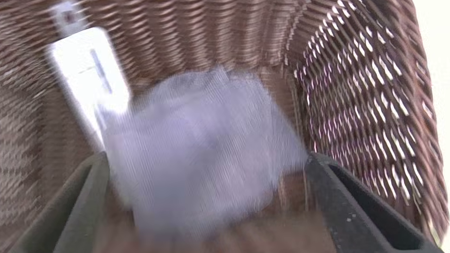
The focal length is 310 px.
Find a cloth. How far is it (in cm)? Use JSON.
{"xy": [198, 155], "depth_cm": 27.5}
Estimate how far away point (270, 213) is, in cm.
26.2
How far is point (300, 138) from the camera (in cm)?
27.6
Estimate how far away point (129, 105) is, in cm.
28.5
